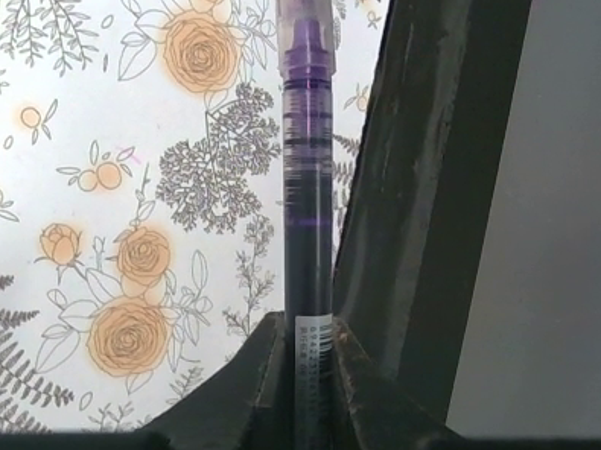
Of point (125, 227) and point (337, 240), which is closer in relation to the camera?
point (125, 227)

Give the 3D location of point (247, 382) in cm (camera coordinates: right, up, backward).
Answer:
(-0.8, -2.5, -9.3)

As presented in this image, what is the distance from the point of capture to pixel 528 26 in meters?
0.432

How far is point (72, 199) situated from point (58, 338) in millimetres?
65

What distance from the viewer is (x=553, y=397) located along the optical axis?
488 millimetres

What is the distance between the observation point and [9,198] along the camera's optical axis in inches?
10.39

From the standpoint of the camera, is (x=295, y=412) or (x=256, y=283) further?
(x=256, y=283)

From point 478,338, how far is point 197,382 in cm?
21.8

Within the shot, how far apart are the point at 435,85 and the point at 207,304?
0.674 ft

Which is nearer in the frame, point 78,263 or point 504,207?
point 78,263

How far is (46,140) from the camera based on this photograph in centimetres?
27.0

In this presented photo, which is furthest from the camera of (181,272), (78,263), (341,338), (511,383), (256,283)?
(511,383)

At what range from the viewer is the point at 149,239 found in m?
0.298

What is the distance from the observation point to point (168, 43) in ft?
0.971

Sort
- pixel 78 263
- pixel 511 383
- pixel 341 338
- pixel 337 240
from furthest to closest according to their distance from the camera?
pixel 511 383 → pixel 337 240 → pixel 78 263 → pixel 341 338

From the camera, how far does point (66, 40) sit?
0.891 ft

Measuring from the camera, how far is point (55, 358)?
27.8 cm

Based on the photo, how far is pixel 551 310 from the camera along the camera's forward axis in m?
0.476

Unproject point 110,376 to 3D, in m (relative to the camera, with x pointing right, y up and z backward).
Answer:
(-0.094, -0.075, -0.292)

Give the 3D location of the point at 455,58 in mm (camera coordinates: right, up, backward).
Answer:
(103, 110, -397)

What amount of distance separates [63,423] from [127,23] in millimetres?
192

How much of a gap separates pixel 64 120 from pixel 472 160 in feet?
0.870

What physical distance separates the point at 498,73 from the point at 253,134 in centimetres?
19.9
